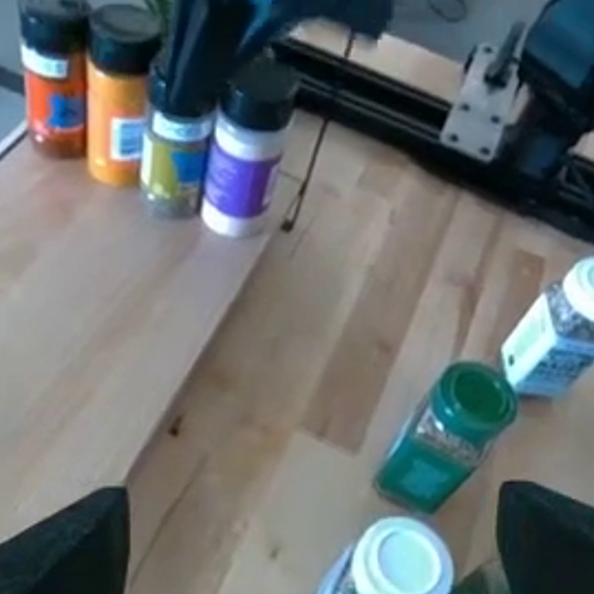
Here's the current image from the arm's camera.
Input: Planning a pinch grasp: is the dark-lidded jar seen at (464, 414) narrower than the 0.03m finger gap?
Output: no
